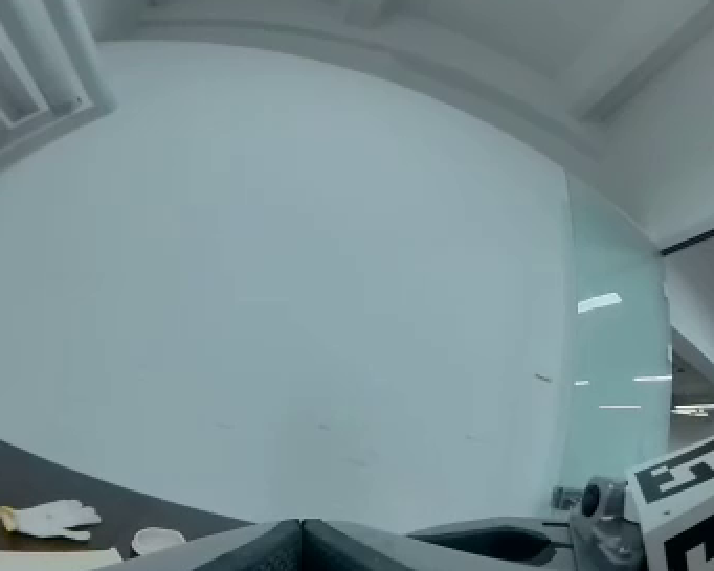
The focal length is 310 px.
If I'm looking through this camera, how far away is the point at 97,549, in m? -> 0.313m
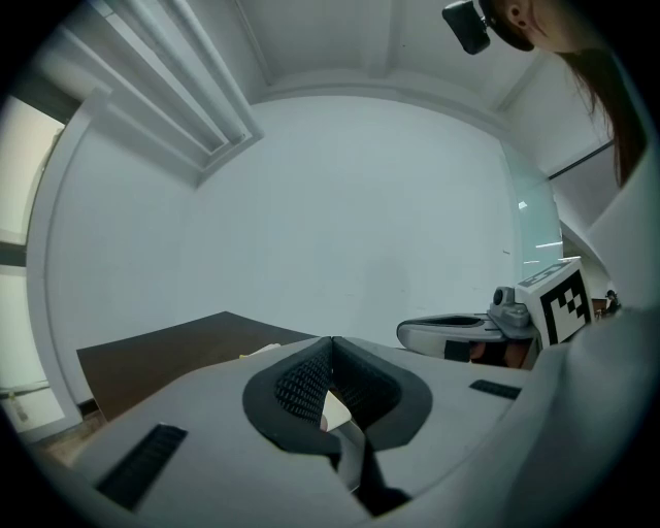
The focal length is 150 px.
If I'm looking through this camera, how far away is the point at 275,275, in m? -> 0.870m
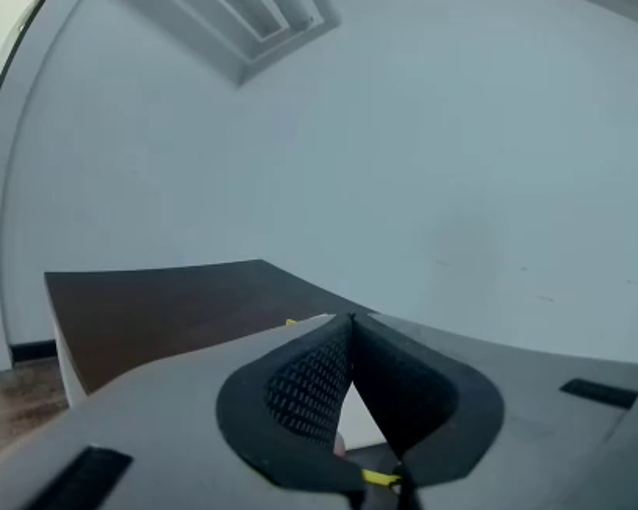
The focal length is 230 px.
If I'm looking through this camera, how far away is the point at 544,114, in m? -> 0.562m
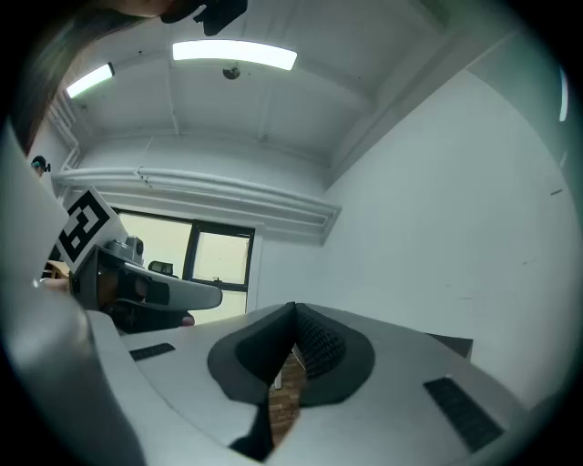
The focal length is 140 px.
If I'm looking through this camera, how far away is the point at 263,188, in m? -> 1.532m
